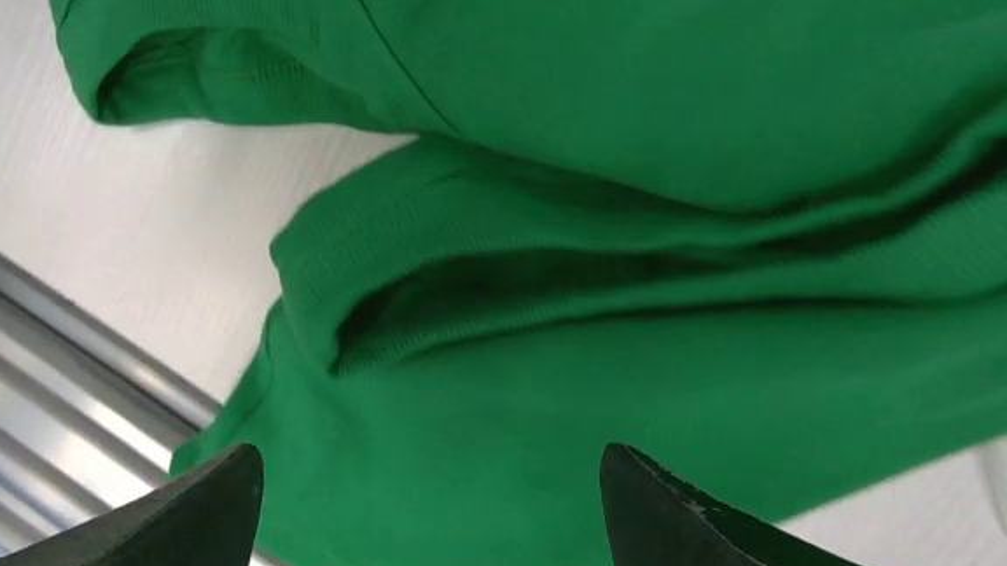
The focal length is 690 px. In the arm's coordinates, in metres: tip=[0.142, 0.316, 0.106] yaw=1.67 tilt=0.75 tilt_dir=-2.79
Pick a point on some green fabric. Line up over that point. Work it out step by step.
Green fabric: at (768, 308)
Going straight down, the gripper lands at: (478, 405)
Offset right in the picture ≈ 0.080 m
Offset up in the picture ≈ 0.031 m
Picture right, in the arm's axes = (cos(yaw), sin(yaw)) = (cos(1.67), sin(1.67)) = (-0.099, 0.995)
Picture up, in the arm's axes = (-sin(yaw), cos(yaw)) = (-0.995, -0.099)
Move = offset right × picture right + offset up × picture up = 0.080 × (-0.099, 0.995) + 0.031 × (-0.995, -0.099) = (-0.039, 0.077) m
Target = tip + move = (0.142, 0.316) + (-0.039, 0.077) = (0.103, 0.393) m
Length of the move = √((-0.039)² + 0.077²) = 0.086 m
Already lined up (within 0.02 m)? 0.086 ≥ 0.02, so no
